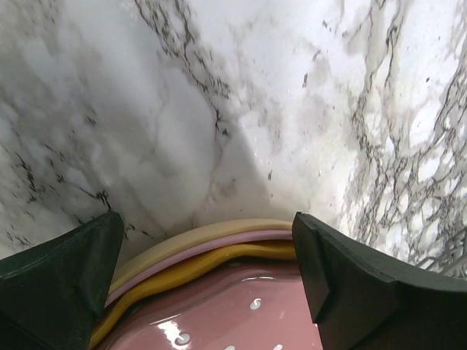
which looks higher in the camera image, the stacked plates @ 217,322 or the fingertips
the fingertips
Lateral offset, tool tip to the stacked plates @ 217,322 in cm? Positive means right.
0.5
